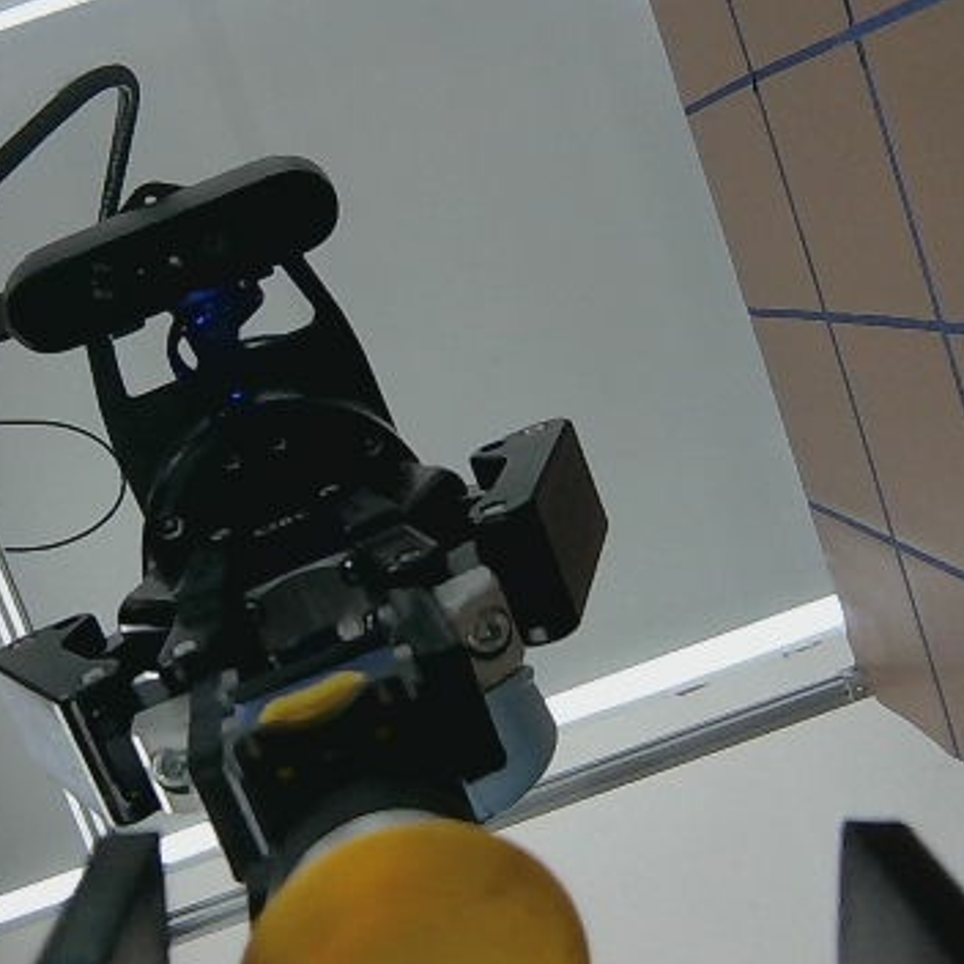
Are the gripper fingertips closer than 0.7 inches to the yellow button at (x=417, y=951)?
No
